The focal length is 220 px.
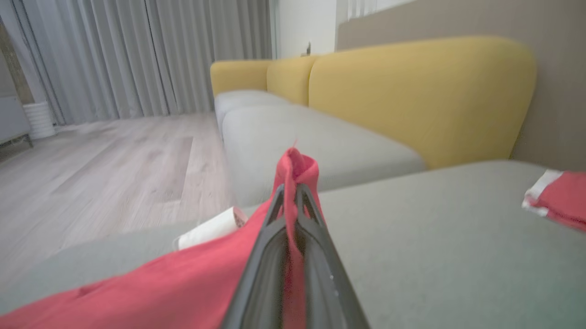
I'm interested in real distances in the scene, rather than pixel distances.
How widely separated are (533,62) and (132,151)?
2.311 meters

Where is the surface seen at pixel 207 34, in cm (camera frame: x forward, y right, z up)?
(295.7, -116.2, 189.3)

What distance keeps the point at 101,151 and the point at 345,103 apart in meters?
1.964

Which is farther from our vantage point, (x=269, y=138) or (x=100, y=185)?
(x=100, y=185)

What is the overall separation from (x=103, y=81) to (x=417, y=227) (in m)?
3.759

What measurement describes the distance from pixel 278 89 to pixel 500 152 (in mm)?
1832

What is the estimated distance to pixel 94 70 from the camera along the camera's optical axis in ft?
8.749

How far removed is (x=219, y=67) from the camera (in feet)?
8.120

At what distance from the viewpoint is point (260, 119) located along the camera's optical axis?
3.425 ft

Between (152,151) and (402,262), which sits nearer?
(402,262)

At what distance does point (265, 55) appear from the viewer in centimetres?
331.4

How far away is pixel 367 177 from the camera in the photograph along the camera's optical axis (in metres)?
0.613

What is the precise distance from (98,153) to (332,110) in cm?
187.2

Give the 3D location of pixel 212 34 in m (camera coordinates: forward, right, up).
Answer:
(2.971, -1.104, 1.913)

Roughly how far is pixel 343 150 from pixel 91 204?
1243 mm

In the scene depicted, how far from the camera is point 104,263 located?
0.276 meters

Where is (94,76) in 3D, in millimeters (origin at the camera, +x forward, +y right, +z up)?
(2690, -2508, 1241)

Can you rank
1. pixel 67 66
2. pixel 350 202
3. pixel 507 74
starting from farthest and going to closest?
pixel 67 66
pixel 507 74
pixel 350 202

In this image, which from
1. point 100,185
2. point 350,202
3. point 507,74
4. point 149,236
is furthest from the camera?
point 100,185

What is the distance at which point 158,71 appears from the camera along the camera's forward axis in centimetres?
292.3

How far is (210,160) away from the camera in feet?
5.118

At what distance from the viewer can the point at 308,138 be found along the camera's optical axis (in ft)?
2.468

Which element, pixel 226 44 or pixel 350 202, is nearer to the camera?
pixel 350 202
